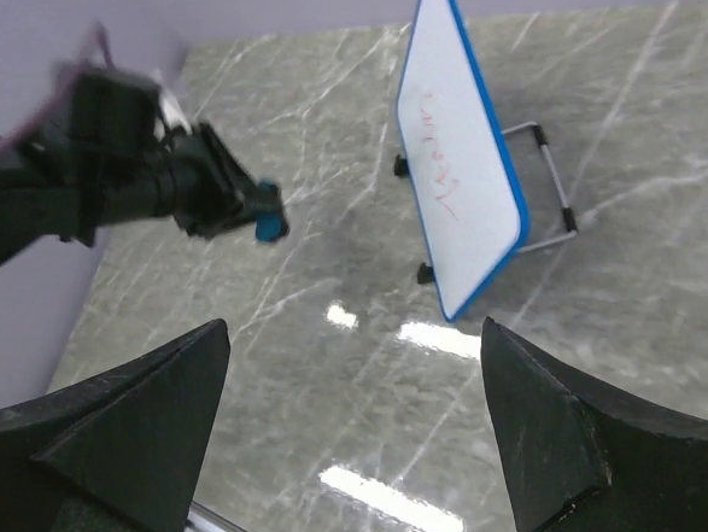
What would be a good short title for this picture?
Robot arm near a small whiteboard
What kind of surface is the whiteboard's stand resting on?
The stand is resting on a shiny grey surface with a marble pattern.
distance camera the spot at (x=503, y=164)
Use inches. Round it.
Roughly 13 in
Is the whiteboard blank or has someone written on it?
Someone has written on it in red.
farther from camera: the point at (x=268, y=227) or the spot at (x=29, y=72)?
The spot at (x=29, y=72)
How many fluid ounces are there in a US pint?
16 fluid ounces
